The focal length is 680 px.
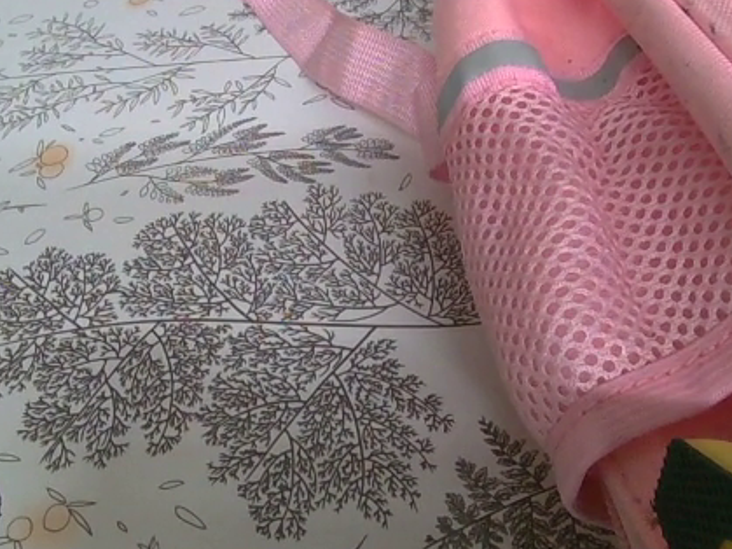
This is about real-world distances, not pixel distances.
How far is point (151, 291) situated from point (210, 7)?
0.147 metres

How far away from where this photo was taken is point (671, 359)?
0.121 meters

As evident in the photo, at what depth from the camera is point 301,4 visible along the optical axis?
0.280 metres

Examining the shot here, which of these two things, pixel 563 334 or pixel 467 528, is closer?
pixel 563 334

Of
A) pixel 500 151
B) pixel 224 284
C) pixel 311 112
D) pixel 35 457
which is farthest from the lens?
pixel 311 112

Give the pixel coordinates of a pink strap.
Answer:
(299, 7)

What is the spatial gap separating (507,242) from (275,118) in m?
0.131

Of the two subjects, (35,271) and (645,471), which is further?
(35,271)

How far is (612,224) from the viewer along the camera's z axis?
0.138 meters

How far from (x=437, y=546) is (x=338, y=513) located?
2.4cm

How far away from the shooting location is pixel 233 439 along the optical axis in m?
0.173

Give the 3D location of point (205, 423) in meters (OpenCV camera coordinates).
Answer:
(-0.042, 0.038, 0.176)

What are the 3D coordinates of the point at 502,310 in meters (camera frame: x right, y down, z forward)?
(0.026, 0.007, 0.136)

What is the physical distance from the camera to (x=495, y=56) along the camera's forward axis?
6.06 inches

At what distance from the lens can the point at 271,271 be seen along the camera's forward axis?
0.202 metres

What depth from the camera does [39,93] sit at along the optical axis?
25.8 cm

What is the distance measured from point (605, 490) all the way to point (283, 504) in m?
0.073

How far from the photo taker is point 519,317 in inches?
5.19
